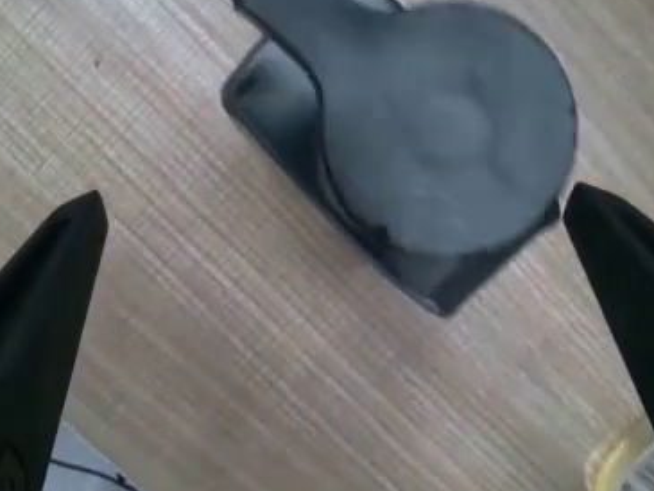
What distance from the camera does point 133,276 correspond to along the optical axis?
0.696 feet

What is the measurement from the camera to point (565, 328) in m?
0.228

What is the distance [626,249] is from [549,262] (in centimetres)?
12.5

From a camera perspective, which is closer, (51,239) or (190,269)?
(51,239)

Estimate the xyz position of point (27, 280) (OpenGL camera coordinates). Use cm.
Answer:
(-4.8, -0.6, -9.1)

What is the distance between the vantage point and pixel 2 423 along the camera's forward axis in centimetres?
7.3

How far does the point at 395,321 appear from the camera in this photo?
0.222 metres

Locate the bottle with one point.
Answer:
(421,142)

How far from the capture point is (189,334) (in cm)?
21.6

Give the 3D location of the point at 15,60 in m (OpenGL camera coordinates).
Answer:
(-0.111, 0.066, -0.201)

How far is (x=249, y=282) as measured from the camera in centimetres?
21.6

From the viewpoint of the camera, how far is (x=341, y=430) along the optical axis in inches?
8.87

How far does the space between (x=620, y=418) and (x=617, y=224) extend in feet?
0.514

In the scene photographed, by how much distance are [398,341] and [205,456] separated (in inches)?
3.37

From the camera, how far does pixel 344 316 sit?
220 mm

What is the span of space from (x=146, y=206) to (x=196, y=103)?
42mm

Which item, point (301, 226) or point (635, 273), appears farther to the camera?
point (301, 226)
